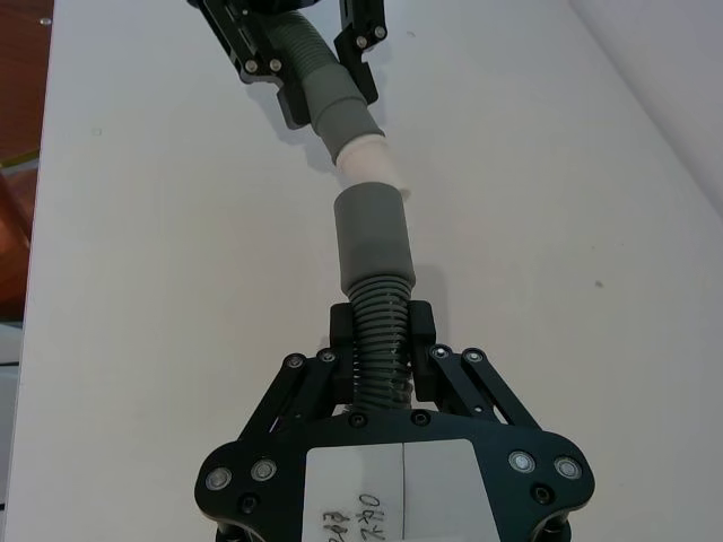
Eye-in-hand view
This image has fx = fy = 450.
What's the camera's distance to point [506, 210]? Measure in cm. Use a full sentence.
From the viewpoint of this photo, point [506, 210] is 29.8cm away.
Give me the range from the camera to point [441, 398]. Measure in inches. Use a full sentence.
Point [441, 398] is at a depth of 5.7in.
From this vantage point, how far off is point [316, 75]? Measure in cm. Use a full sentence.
Point [316, 75] is at a depth of 17.3cm.
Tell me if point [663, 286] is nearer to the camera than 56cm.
yes
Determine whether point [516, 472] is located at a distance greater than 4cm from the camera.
yes
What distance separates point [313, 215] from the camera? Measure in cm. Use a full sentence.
In this image, the depth of point [313, 215] is roughly 27.9cm.
